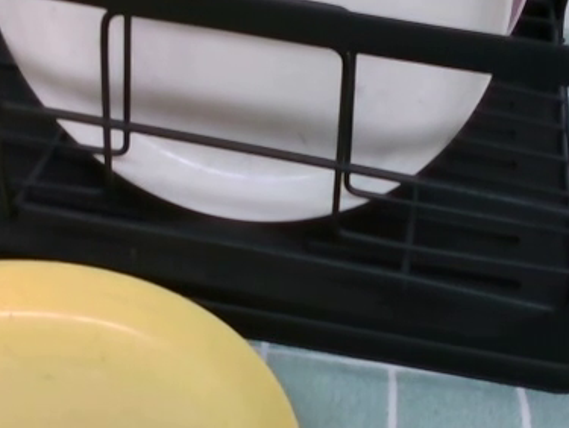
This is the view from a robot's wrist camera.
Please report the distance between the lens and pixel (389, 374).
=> 13.4 inches.
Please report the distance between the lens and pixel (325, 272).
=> 14.2 inches.
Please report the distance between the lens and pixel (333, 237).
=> 15.2 inches.
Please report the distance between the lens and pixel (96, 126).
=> 13.9 inches.
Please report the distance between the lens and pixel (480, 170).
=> 17.2 inches.
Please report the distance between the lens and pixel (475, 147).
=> 17.7 inches.
